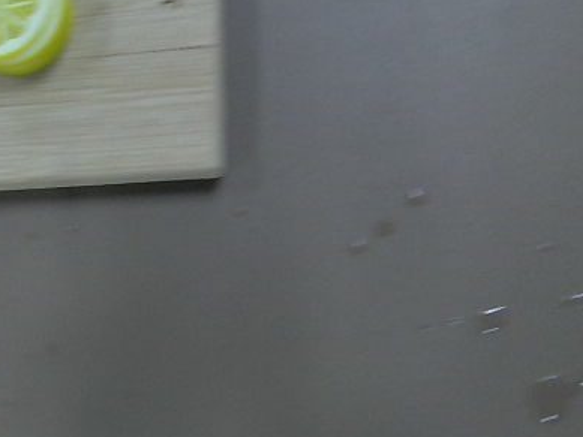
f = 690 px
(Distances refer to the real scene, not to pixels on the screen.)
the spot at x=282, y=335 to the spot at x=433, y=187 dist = 10.5 centimetres
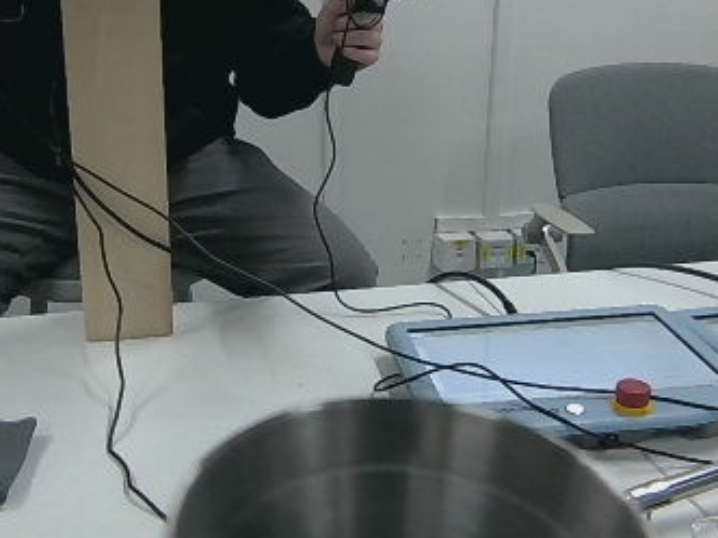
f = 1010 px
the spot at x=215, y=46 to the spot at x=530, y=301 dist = 58.8 centimetres
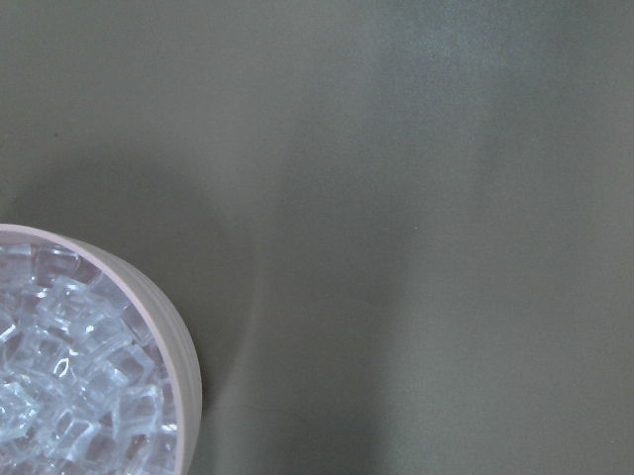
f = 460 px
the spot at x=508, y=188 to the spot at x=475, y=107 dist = 5.5 centimetres
